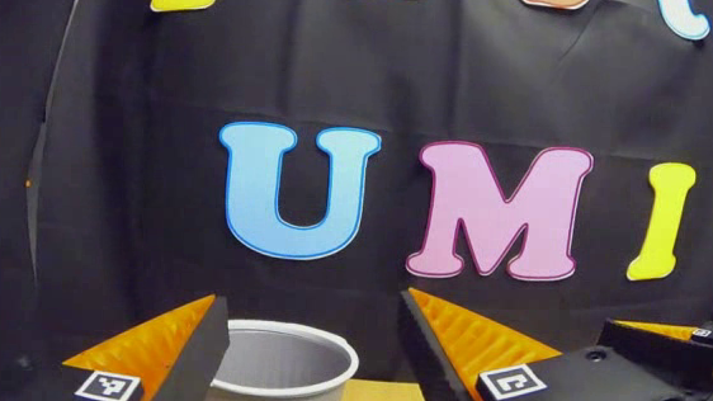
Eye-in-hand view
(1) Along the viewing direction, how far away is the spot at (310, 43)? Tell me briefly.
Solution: The spot at (310, 43) is at a depth of 63.3 cm.
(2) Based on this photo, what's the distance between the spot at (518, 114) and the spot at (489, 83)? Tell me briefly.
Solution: The distance of the spot at (518, 114) from the spot at (489, 83) is about 7.6 cm.
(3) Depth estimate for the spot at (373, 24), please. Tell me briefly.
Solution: The z-distance from the camera to the spot at (373, 24) is 63.0 cm.
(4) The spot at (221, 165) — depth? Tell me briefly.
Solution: The camera sees the spot at (221, 165) at a depth of 66.7 cm.
